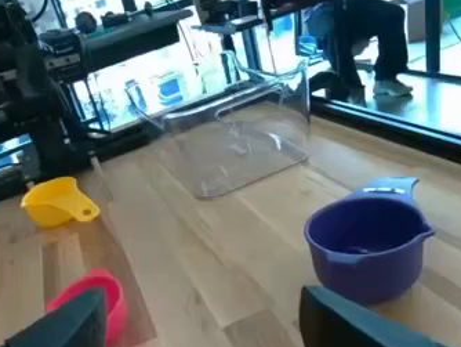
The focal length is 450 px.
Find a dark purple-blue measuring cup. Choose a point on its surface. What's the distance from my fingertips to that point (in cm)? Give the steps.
Where the fingertips would meet: at (210, 305), depth ≈ 10.9 cm
Dark purple-blue measuring cup: at (367, 232), depth ≈ 33.4 cm
Ahead = object depth − fingertip depth = 33.4 − 10.9 = 22.5 cm
Right of the fingertips ≈ 13.9 cm
Down from the fingertips ≈ -1.6 cm
Distance = √(ahead² + right² + down²) = √(22.5² + 13.9² + (-1.6)²) = 26.5 cm
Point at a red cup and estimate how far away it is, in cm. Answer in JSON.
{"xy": [116, 315], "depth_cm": 33.4}
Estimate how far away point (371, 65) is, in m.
2.952
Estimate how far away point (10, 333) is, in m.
0.396
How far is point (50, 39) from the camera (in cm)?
53.3
